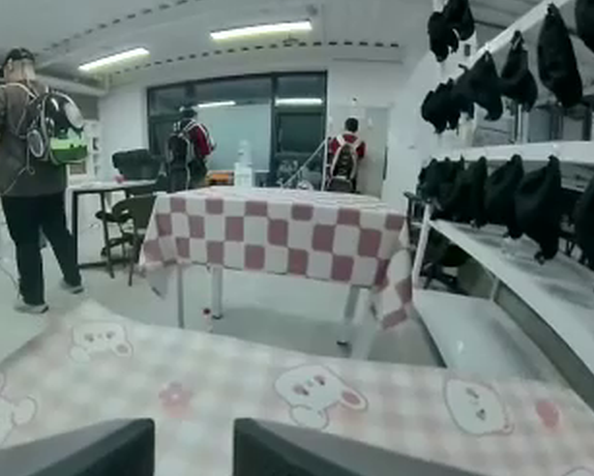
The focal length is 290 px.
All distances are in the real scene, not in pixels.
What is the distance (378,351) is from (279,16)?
3.60 m

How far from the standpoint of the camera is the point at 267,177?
4.88 m

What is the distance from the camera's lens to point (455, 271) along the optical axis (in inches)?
101.47

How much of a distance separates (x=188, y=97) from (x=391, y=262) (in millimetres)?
4904

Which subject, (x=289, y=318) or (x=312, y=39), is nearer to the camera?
(x=289, y=318)

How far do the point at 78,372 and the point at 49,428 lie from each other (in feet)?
0.26

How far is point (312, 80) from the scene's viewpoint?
14.752 feet

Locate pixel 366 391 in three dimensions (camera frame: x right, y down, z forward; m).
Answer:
(0.079, 0.155, 0.287)

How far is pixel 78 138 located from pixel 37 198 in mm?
421

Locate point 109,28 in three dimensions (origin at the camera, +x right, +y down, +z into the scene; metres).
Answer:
(-2.086, -2.774, 2.788)

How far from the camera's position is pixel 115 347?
282 mm

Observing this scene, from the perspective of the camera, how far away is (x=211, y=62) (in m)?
4.36

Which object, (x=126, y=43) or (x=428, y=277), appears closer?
(x=428, y=277)

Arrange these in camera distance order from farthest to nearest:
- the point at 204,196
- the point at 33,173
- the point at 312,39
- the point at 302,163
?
the point at 302,163 → the point at 312,39 → the point at 33,173 → the point at 204,196

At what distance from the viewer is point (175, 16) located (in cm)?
277.6

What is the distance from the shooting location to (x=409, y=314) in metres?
0.85

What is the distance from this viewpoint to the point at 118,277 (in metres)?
1.92

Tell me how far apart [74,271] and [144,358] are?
1792 mm

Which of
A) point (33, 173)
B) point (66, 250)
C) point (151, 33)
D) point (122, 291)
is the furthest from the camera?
point (151, 33)

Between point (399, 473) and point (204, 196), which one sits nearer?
point (399, 473)

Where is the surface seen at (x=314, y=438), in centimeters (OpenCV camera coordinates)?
(1.0, 6.6, 8.7)

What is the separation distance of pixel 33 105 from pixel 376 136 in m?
4.05

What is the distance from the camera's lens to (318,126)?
15.282 ft
